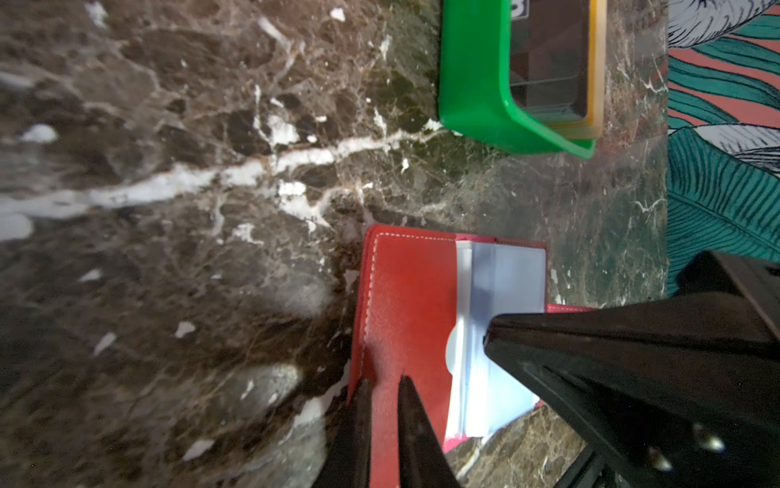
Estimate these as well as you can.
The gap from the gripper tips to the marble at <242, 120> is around 95 millimetres.
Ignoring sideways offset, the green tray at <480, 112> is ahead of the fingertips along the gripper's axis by 62 millimetres.
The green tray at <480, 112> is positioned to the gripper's right.
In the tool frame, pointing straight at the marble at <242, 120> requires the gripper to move up.
